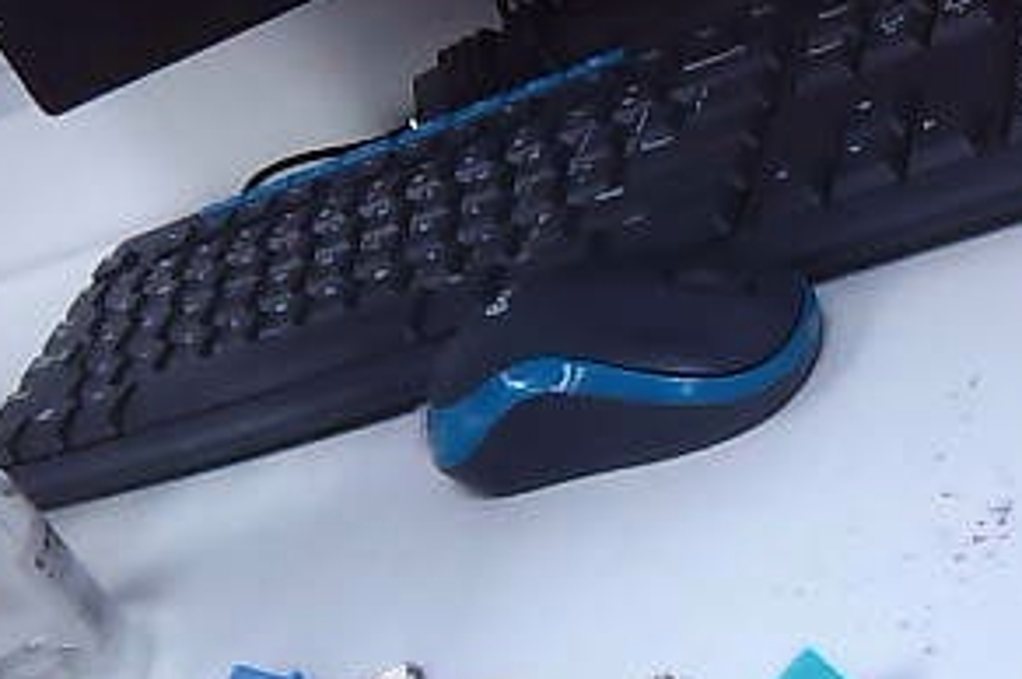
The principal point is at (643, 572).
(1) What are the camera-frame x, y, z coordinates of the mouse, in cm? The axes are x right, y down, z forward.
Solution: -1.0, -4.5, 34.6
